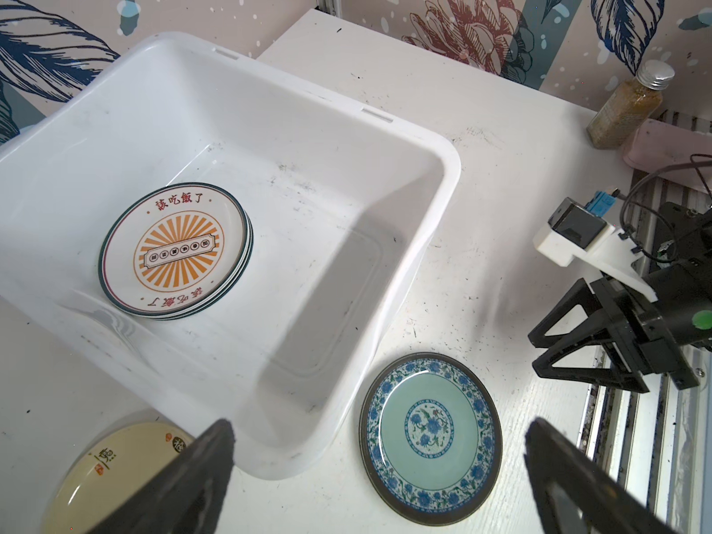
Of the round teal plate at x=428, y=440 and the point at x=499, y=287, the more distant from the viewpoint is the point at x=499, y=287.
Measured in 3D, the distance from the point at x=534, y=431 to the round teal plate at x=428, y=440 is 27.4 centimeters.
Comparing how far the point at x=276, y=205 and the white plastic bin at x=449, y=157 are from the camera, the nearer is the white plastic bin at x=449, y=157.
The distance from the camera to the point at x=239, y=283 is 41.4 centimeters.
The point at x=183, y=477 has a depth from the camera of 7.6 centimeters.
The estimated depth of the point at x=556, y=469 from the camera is 7.6 centimeters.
